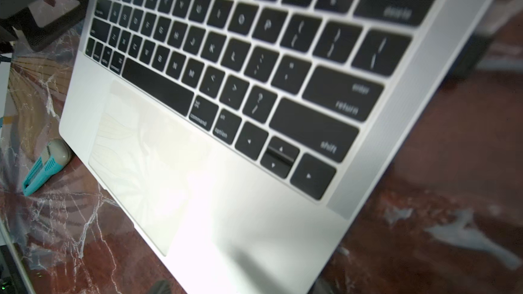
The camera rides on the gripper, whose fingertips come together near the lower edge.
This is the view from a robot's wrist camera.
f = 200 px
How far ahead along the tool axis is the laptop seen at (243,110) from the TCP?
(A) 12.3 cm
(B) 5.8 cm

B

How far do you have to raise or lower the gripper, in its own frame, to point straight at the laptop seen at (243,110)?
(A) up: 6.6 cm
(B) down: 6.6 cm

A

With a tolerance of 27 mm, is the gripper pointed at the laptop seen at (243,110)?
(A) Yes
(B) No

B

